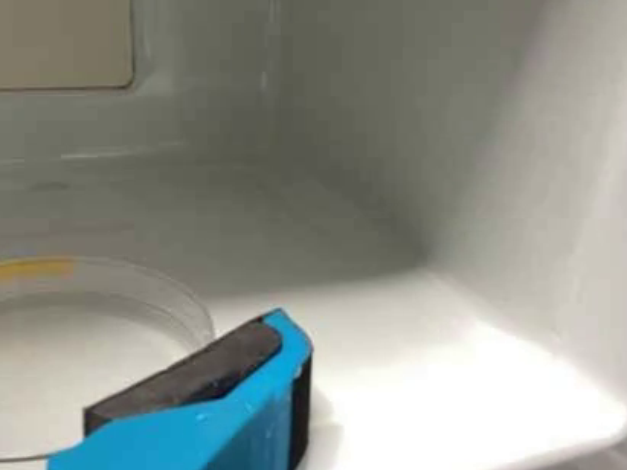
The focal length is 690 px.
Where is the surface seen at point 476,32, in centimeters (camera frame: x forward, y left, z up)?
(29.8, -6.7, 8.4)

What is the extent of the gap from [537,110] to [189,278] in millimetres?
162

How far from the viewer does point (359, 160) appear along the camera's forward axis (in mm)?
394

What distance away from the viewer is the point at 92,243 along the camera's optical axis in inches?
13.23

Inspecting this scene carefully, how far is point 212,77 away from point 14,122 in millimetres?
123

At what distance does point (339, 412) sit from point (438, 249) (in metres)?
0.128

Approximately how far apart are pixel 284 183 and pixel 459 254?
144 mm

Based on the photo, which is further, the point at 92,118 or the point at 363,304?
the point at 92,118

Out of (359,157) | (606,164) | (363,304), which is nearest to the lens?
(606,164)

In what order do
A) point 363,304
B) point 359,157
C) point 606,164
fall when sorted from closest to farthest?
point 606,164, point 363,304, point 359,157

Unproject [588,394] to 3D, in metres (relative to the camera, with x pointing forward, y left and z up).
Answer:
(0.254, -0.097, -0.057)

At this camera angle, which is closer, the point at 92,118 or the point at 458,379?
the point at 458,379

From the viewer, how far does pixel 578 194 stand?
255mm

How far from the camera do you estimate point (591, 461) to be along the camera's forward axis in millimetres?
239

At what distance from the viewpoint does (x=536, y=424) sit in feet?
0.787

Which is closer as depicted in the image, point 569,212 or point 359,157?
point 569,212

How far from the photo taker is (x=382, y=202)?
379 millimetres

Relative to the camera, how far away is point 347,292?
1.046ft

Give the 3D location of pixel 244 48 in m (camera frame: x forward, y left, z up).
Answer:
(0.431, 0.043, 0.116)

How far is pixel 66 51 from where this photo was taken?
1.285 ft

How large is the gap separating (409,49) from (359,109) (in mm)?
54

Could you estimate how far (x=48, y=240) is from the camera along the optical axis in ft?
1.098
